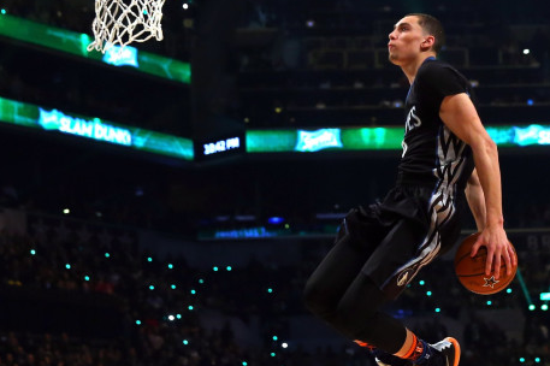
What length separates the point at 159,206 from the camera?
38232 millimetres

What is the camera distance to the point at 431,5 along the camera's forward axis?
3923 centimetres

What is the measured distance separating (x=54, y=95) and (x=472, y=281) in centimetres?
2823

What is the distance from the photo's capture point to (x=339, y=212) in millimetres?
38827

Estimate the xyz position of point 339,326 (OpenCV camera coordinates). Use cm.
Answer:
(36, 80, 655)

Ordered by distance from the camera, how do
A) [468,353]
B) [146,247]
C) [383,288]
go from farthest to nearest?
[146,247] > [468,353] > [383,288]

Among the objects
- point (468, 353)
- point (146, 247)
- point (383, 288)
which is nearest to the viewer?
point (383, 288)

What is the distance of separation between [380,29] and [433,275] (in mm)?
8674

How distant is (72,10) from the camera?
33.5 metres

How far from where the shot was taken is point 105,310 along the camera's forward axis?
28.8 metres

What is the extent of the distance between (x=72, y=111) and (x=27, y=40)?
9.18 ft

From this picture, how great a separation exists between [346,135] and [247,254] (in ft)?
16.3

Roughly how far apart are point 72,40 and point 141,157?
4778 millimetres

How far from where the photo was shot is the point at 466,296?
3374 centimetres

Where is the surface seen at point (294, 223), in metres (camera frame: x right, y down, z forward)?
(0.61, 1.27, 37.09)

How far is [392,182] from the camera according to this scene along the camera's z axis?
3854 cm

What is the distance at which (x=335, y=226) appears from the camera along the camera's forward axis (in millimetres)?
37690

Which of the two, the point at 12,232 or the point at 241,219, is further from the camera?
the point at 241,219

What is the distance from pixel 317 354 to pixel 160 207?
8556 mm

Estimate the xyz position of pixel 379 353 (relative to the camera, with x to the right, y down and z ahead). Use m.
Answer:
(0.64, 1.04, 7.18)

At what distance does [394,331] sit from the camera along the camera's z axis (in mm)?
6756

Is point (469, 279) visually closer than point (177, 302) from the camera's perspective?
Yes

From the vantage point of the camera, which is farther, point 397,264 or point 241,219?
point 241,219
